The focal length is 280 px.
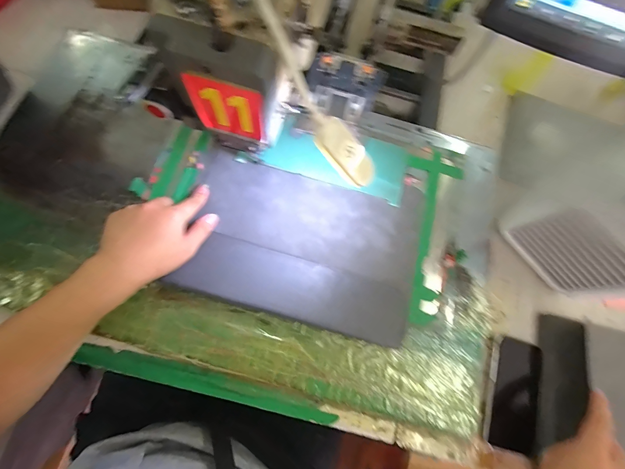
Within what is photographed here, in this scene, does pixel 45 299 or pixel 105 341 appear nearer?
pixel 45 299

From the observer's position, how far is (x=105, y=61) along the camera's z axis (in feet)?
1.59

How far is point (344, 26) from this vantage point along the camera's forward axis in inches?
16.74

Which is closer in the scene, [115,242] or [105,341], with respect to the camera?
[115,242]

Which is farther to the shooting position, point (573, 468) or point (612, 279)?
point (612, 279)

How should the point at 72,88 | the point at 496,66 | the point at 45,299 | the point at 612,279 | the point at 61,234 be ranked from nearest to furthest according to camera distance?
1. the point at 45,299
2. the point at 612,279
3. the point at 61,234
4. the point at 72,88
5. the point at 496,66

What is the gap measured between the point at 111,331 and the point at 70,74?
442mm

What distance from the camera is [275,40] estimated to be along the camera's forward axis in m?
0.23

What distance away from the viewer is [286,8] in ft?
0.83

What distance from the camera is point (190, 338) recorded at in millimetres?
376

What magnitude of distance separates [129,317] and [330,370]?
0.912ft

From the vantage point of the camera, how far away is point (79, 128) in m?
0.46

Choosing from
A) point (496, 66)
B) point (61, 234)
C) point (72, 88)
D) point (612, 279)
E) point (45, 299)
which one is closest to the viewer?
point (45, 299)

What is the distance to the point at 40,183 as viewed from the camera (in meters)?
0.41

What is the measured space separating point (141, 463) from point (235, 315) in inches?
9.78

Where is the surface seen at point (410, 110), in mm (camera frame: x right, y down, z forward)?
(191, -243, 556)

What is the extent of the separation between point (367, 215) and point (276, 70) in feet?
0.84

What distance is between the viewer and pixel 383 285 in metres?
0.41

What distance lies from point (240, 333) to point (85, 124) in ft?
1.38

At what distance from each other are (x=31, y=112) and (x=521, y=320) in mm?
832

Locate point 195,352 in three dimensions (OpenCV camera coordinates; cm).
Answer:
(-15.3, 15.5, 37.3)

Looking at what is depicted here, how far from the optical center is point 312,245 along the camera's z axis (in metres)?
0.42

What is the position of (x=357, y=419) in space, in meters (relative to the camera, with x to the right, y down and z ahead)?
(0.060, 0.247, 0.380)
